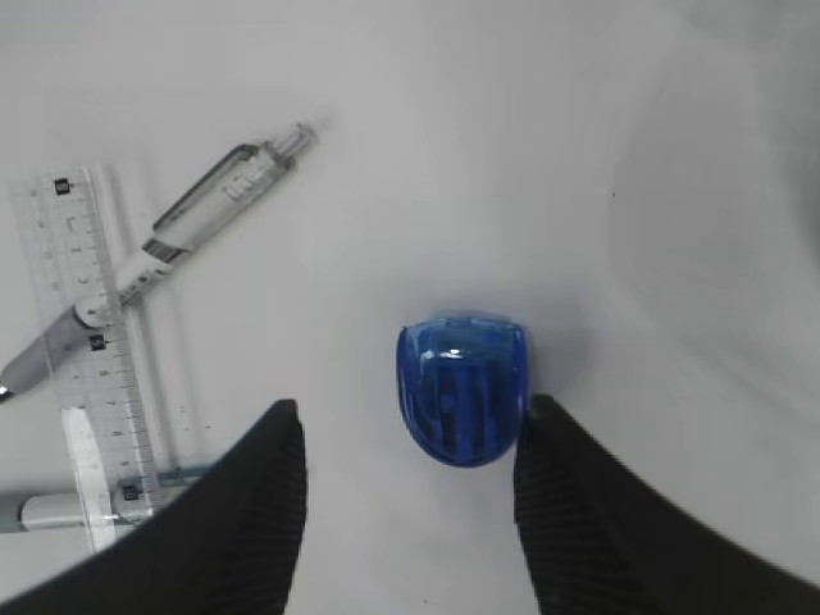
width of the blue pencil sharpener at (459, 365)? Report lengths in cm. Number only.

3.6

How far away does the blue pencil sharpener at (459, 365) sit from the point where this was shot? Report lengths in cm. Number only.

17.4

